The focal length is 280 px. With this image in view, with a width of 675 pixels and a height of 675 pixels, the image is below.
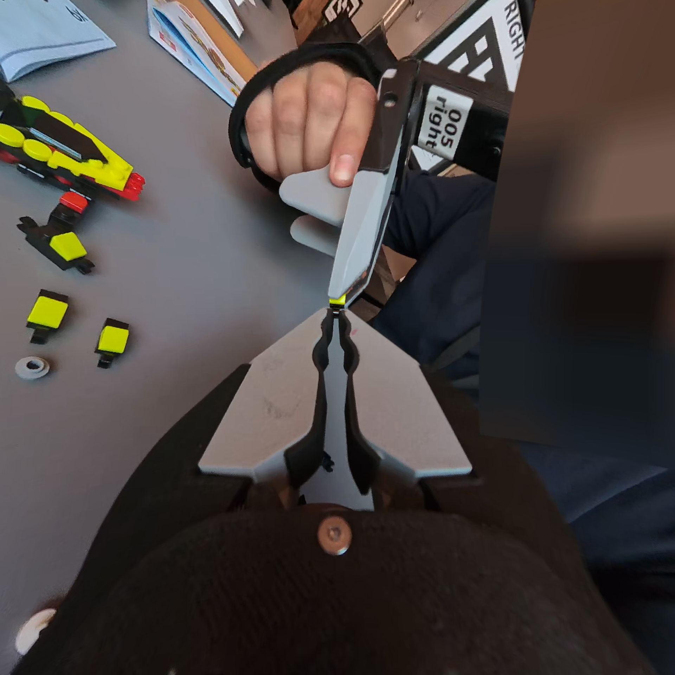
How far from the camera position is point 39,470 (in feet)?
0.287

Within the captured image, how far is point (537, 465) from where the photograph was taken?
0.231m

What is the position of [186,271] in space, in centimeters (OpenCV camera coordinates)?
(-9.0, -3.9, 16.8)

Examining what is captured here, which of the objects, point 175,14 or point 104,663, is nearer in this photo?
point 104,663

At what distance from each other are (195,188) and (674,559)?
423 mm

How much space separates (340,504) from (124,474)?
117mm

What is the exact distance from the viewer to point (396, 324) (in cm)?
36.7

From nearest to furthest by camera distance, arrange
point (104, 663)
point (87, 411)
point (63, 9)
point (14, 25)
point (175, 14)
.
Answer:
point (104, 663) → point (87, 411) → point (14, 25) → point (63, 9) → point (175, 14)

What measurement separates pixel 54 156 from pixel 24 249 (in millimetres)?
41

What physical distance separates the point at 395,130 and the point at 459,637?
0.173 metres

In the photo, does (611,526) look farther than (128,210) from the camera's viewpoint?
Yes

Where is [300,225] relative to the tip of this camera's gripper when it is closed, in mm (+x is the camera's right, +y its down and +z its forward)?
(-24, -59, 34)

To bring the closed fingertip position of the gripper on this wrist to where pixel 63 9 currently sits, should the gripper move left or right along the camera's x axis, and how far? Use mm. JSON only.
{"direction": "left", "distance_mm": 185}

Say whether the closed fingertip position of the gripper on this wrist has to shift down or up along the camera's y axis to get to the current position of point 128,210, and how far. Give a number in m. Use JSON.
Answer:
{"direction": "up", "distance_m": 0.056}

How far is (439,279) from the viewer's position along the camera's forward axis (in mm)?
345

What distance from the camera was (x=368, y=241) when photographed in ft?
0.463

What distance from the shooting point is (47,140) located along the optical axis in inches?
4.60

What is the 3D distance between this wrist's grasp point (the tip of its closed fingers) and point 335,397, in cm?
9.2

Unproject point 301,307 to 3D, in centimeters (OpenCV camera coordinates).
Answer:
(-3.1, -2.6, 24.5)

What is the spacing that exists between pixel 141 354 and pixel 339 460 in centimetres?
13.2

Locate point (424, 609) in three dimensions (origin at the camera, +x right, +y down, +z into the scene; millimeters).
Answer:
(13, 40, 42)

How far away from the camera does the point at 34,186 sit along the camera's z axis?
126mm

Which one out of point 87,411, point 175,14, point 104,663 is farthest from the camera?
point 175,14

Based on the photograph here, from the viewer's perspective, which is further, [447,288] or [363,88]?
[447,288]

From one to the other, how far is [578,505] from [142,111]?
43.6 cm

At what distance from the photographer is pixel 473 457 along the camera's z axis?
0.067 meters

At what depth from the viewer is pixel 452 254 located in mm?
344
